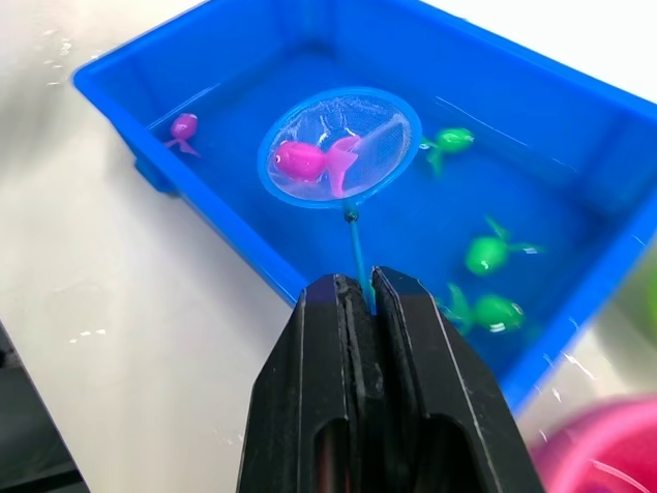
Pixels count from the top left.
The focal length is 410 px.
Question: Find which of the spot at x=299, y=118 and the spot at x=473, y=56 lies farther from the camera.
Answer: spot at x=473, y=56

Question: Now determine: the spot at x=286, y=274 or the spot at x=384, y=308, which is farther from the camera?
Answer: spot at x=286, y=274

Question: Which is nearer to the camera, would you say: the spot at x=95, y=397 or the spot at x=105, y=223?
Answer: spot at x=95, y=397

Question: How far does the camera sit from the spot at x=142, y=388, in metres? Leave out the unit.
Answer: 0.232

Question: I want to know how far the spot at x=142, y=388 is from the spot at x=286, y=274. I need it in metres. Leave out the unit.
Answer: 0.122

